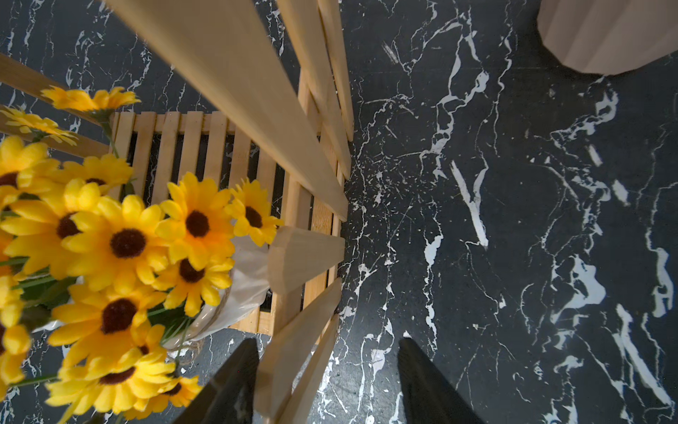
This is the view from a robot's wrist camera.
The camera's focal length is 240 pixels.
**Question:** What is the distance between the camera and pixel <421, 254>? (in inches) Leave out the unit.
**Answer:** 9.0

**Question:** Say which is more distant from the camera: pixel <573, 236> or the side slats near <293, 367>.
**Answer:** pixel <573, 236>

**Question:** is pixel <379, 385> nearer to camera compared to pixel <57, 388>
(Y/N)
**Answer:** N.

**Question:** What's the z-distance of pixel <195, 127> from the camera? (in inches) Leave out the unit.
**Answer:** 10.3

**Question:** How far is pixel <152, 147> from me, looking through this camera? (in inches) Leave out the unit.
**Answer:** 11.2

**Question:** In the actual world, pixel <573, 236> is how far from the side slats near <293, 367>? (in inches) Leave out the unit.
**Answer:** 10.2

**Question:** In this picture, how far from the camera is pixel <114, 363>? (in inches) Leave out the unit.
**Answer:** 3.4

